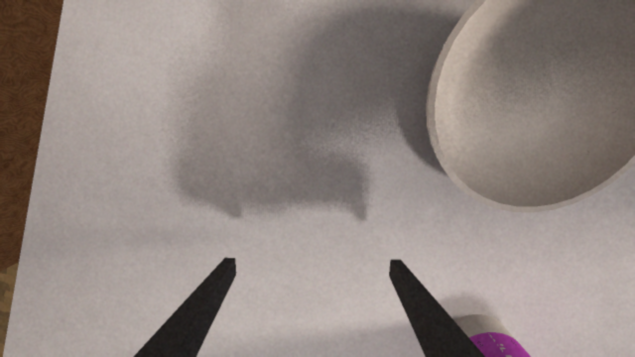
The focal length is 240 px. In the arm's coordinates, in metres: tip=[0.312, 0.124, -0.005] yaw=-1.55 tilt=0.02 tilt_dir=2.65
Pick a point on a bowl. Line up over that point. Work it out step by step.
Bowl: pixel (536, 101)
Spot straight below the gripper: (314, 226)
Error right in the image ≈ 0.120 m
Error up in the image ≈ 0.079 m
Image right, in the arm's axes = (cos(yaw), sin(yaw)) = (cos(-1.55), sin(-1.55)) = (0.021, -1.000)
Image up, in the arm's axes = (-sin(yaw), cos(yaw)) = (1.000, 0.021)
Move = error right × image right + error up × image up = 0.120 × (0.021, -1.000) + 0.079 × (1.000, 0.021) = (0.082, -0.118) m
Target = tip + move = (0.312, 0.124) + (0.082, -0.118) = (0.394, 0.006) m
Distance to move = √(0.082² + (-0.118)²) = 0.144 m
Lined up before moving (within 0.02 m)? 0.144 ≥ 0.02, so no
